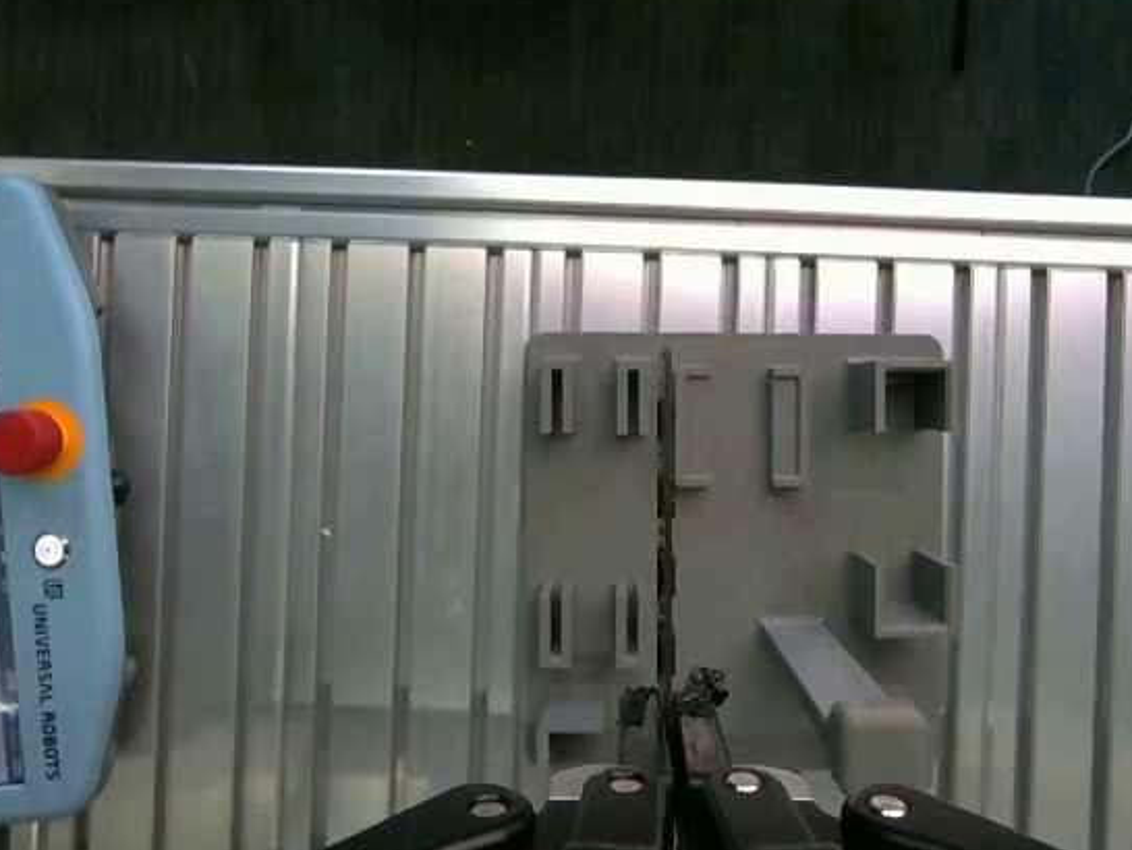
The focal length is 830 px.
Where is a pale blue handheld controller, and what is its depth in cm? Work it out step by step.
Location: (25, 598)
Endpoints: (39, 187), (39, 822)
Apparent size = 822 − 187 = 635 px
Real size ≈ 28.8 cm
Depth = focal length × real size / apparent size = 830 × 28.8 / 635 = 37.6 cm
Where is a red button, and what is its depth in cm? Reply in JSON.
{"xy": [19, 438], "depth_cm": 34.7}
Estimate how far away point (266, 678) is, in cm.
41.2
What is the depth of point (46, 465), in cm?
35.6
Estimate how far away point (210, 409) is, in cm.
41.2
